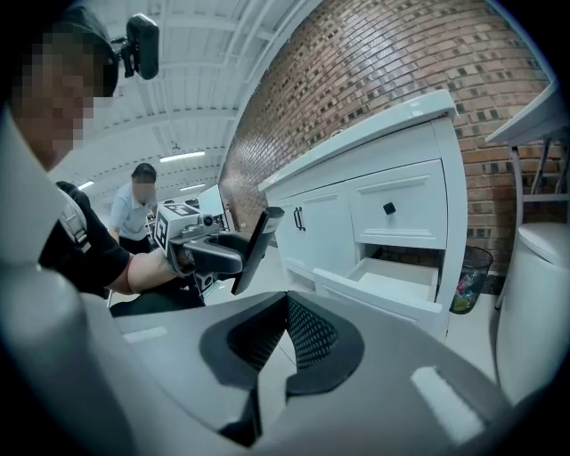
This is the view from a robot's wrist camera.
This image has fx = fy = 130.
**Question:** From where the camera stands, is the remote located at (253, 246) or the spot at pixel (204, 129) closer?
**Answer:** The remote located at (253, 246).

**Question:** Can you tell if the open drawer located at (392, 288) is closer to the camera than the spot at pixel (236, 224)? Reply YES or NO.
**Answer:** YES.

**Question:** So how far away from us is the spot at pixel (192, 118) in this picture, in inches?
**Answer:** 75.0 inches.

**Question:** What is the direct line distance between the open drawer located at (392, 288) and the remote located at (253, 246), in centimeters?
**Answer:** 44.7 centimeters.

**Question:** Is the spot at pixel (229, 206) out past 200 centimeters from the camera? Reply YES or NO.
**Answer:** YES.

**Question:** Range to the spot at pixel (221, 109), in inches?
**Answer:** 81.9 inches.

